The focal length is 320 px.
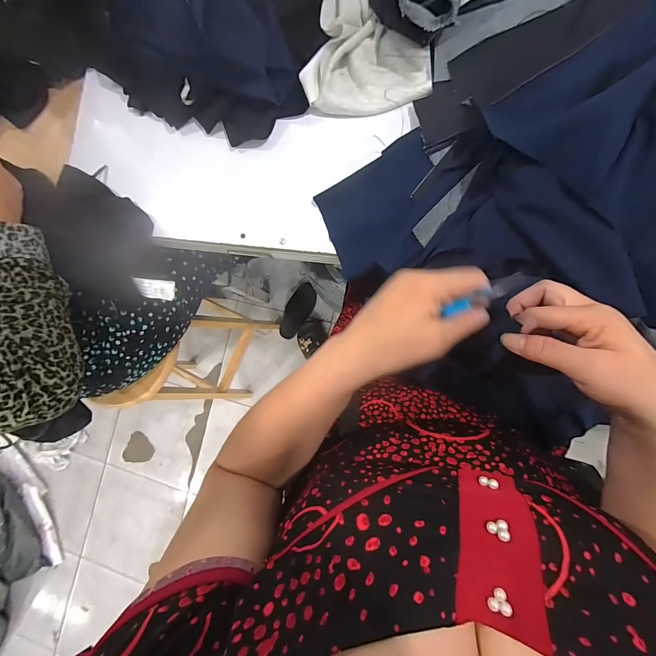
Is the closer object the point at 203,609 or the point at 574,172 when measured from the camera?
the point at 203,609

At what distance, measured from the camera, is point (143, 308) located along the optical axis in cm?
56.2

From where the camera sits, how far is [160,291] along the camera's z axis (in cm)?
51.8

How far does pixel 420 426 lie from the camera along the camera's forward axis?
1.015ft

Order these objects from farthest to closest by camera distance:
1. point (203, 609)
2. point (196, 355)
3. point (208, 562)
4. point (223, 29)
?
point (196, 355) > point (223, 29) > point (208, 562) > point (203, 609)

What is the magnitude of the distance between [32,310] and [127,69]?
404 mm

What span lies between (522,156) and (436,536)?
0.388 meters

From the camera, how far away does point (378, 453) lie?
291 mm

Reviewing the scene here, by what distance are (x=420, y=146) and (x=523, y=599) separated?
0.497 m

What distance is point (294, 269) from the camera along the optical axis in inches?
50.61

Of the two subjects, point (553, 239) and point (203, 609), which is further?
point (553, 239)

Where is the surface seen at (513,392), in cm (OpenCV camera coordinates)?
(21.2, 7.3, 36.2)

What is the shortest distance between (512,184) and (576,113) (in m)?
0.078

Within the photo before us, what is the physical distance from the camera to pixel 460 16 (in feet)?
1.455

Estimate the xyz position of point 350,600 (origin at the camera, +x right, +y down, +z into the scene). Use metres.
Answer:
(0.012, 0.142, 0.165)

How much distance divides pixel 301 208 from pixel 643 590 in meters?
0.507

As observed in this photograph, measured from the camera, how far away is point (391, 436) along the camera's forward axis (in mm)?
303

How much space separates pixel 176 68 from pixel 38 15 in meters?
0.269

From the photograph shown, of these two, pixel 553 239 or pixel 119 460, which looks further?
pixel 119 460

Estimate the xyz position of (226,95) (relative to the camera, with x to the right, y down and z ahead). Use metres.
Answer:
(-0.153, -0.353, 0.482)

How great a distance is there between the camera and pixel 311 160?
50.2 centimetres

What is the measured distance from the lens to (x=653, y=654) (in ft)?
0.468

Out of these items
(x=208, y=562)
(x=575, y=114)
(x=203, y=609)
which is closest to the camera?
(x=203, y=609)
